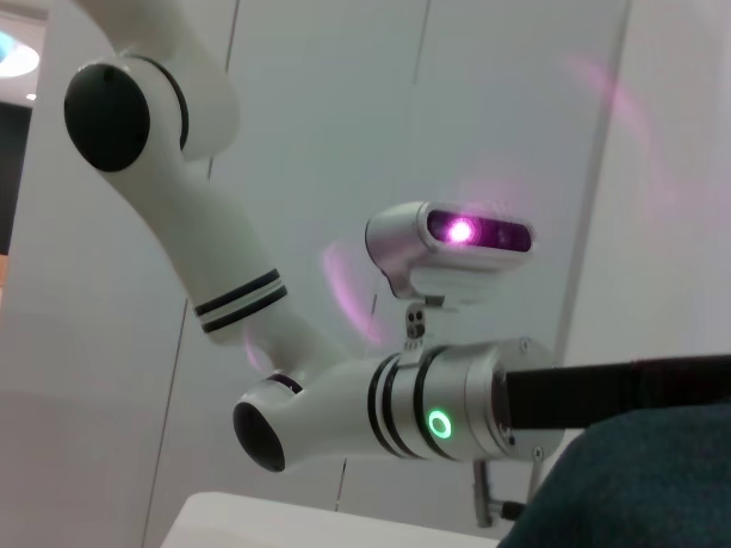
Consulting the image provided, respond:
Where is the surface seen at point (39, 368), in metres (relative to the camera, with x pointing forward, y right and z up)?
(1.403, -0.625, -0.182)

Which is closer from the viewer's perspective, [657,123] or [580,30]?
[657,123]

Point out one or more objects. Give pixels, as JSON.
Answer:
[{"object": "bag", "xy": [649, 490]}]

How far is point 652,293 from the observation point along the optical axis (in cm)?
105.9

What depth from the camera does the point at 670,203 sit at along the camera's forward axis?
1.046 m

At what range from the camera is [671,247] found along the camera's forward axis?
1.023 m

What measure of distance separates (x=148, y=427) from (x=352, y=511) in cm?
42.4

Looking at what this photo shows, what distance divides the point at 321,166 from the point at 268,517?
2.610ft

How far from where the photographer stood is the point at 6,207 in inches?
129.96

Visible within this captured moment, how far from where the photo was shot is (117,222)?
1.387 meters

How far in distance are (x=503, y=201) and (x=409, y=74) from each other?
0.296 m

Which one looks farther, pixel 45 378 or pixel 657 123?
pixel 45 378

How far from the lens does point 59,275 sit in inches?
54.86

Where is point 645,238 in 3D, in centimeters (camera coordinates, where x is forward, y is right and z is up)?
(110.8, 42.8, 5.4)

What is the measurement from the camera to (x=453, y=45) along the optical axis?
1.345 m

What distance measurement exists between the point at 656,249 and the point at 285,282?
66.3 centimetres

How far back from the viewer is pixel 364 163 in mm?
1366
